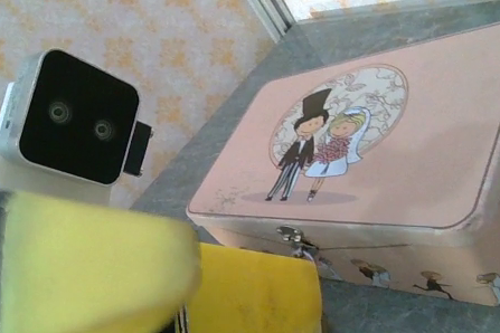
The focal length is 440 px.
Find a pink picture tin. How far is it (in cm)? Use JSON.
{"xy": [389, 167], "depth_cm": 28.0}
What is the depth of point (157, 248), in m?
0.079
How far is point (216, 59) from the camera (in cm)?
76.4
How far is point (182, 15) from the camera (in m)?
0.714
